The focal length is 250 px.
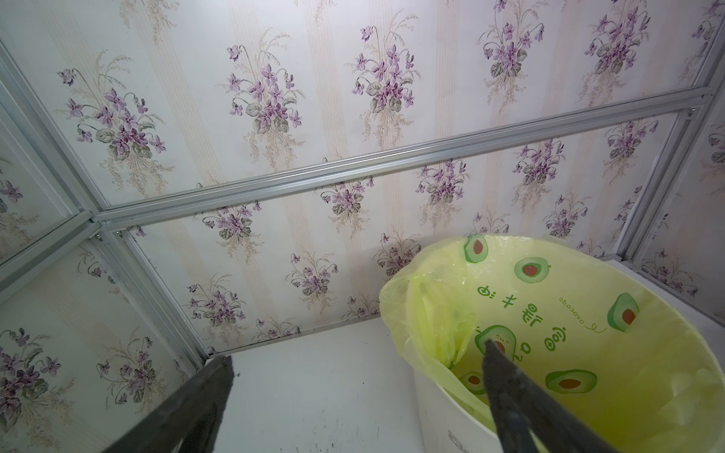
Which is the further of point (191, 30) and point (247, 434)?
point (247, 434)

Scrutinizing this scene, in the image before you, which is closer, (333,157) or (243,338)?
(333,157)

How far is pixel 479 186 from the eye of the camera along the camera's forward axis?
581 mm

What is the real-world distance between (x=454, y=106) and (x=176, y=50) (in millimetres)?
467

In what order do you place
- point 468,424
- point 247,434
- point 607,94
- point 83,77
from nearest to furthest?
1. point 468,424
2. point 83,77
3. point 247,434
4. point 607,94

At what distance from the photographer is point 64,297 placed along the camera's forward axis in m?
0.38

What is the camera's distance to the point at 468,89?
48.2 centimetres

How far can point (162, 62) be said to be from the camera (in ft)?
1.22

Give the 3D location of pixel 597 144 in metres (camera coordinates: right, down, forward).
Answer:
(0.546, -0.170, 0.578)

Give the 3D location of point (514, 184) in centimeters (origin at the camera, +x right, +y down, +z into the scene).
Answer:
(36.5, -8.5, 59.4)

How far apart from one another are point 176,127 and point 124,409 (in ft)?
1.53

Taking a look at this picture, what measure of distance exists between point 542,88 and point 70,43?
0.77 metres

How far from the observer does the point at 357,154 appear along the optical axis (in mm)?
492

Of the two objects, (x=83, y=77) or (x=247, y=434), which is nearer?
(x=83, y=77)

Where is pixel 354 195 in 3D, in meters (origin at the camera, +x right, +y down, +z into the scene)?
(-0.007, -0.054, 0.522)

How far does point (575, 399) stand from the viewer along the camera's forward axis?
33.2 cm

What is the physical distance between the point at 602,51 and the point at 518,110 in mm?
176

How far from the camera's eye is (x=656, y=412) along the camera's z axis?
0.792 feet

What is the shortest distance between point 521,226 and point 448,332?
434mm

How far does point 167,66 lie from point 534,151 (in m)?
0.70

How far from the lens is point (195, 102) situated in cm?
40.0

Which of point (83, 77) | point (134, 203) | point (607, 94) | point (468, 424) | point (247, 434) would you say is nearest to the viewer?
point (468, 424)

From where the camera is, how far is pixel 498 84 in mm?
487
